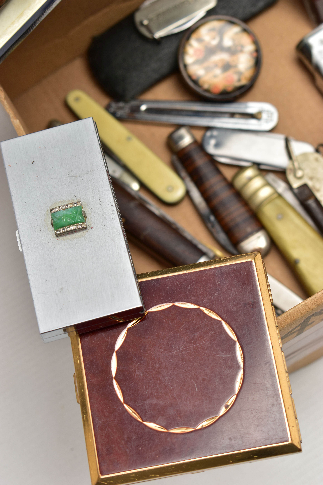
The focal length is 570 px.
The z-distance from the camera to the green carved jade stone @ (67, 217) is 0.214 m.
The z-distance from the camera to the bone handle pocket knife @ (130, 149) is 0.306 m.
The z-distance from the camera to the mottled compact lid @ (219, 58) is 0.307 m.
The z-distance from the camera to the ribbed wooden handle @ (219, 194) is 0.296 m.
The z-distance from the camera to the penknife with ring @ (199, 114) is 0.310 m.
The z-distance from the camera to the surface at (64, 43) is 0.304 m.
